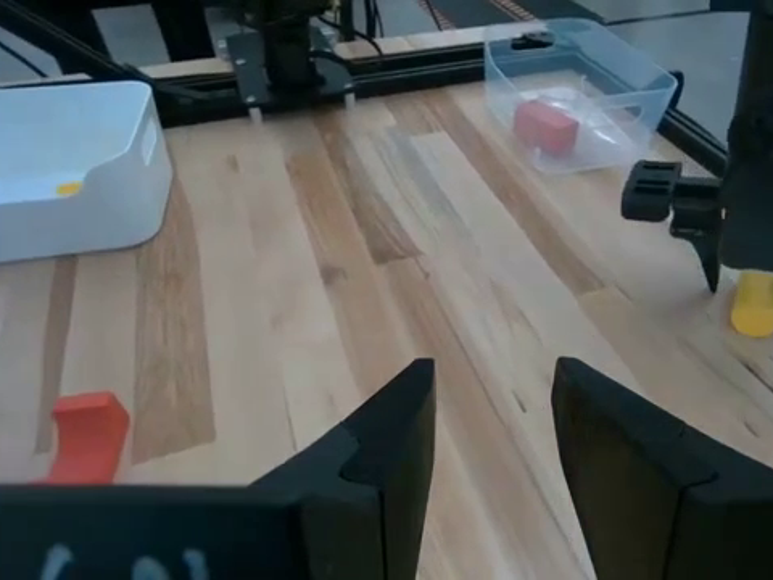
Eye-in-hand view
Trimming the image from the bottom edge upward, which of the yellow block at pixel (759,300) or the red block at pixel (545,128) stays visible longer?
=> the red block
To swap the places of the red block at pixel (545,128) and the yellow block at pixel (759,300), which way in the image must the red block at pixel (545,128) move, right or left?
=> right
If the arm must approach the yellow block at pixel (759,300) from the side without crossing over the red block at pixel (545,128) in the image, should it come from the right or left?
=> right
